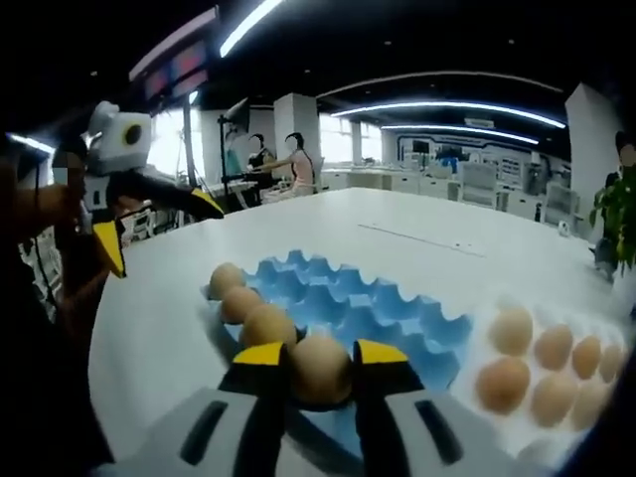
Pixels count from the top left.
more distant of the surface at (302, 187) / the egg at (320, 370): the surface at (302, 187)
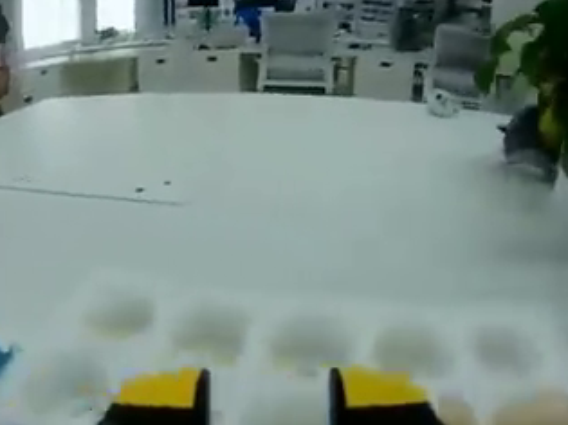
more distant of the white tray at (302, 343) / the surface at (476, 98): the surface at (476, 98)
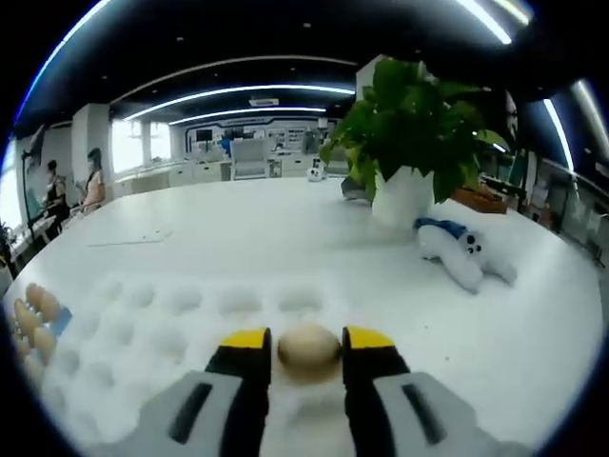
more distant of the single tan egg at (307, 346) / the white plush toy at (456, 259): the white plush toy
